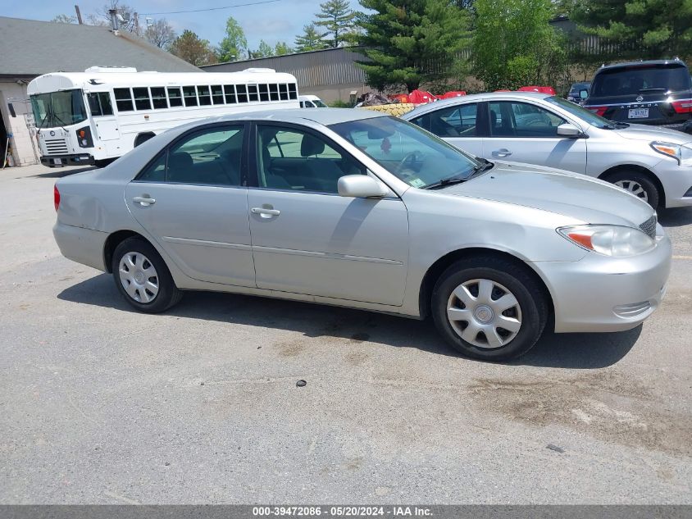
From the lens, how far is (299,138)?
4719 millimetres

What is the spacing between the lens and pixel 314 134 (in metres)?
4.62

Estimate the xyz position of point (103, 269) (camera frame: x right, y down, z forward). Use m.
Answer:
(-2.14, 0.09, 5.67)

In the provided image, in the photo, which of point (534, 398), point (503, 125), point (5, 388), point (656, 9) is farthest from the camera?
point (656, 9)

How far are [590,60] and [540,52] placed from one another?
229cm

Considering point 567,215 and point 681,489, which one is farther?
point 567,215

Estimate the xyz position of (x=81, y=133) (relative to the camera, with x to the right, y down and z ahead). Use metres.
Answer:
(-7.14, -3.41, 17.33)

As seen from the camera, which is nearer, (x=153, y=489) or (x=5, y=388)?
(x=153, y=489)

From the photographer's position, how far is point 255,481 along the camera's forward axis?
3082 millimetres

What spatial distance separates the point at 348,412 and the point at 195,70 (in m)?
31.6

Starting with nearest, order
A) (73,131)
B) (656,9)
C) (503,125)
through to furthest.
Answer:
(503,125)
(73,131)
(656,9)

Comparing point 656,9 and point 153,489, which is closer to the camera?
point 153,489

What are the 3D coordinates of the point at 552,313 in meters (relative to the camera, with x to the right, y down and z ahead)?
(1.28, 0.34, 3.99)

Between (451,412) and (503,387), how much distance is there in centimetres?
43

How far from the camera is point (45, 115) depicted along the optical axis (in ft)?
59.2

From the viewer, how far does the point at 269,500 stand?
2.94 meters

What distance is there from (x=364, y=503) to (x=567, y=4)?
40749 mm

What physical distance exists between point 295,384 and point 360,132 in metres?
1.91

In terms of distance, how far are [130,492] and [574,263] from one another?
2.70 metres

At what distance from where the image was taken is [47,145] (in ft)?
59.3

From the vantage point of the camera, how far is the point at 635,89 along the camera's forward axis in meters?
9.71

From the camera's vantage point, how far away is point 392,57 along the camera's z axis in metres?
35.5

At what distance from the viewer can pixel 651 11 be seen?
85.5 ft
